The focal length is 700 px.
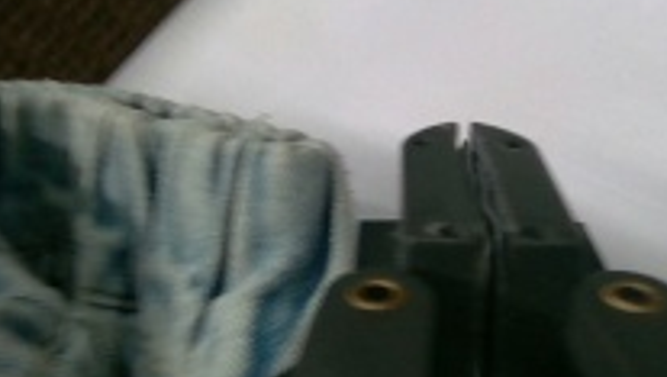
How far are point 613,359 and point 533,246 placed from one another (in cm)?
1.8

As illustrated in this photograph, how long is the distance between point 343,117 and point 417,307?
21.6 centimetres

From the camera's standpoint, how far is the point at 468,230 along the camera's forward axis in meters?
0.08

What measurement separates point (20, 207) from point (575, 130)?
0.16 meters

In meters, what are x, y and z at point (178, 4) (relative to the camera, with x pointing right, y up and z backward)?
(-0.097, 0.117, -0.446)

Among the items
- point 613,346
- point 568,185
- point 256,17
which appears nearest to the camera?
point 613,346

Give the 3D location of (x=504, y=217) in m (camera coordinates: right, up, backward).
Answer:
(0.021, -0.003, -0.083)

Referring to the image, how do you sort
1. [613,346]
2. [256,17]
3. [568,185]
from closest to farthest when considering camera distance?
[613,346] < [568,185] < [256,17]

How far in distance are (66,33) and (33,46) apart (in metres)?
0.02

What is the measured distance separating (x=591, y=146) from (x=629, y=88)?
0.075 feet

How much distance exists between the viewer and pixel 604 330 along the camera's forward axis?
0.214 ft

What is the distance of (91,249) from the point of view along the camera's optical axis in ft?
0.63

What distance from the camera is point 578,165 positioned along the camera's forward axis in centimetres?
20.2

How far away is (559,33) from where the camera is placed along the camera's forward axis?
9.29 inches

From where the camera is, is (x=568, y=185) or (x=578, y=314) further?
(x=568, y=185)

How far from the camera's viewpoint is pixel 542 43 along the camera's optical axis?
238 mm

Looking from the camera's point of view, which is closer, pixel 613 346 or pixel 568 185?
pixel 613 346

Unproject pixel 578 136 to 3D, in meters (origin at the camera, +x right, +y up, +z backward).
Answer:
(0.075, 0.016, -0.207)

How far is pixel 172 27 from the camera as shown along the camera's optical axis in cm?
43.5

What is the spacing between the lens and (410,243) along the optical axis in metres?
0.08

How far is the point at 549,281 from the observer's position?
7.8cm

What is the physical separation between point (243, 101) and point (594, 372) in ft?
0.94

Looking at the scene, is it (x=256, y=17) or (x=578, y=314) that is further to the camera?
(x=256, y=17)
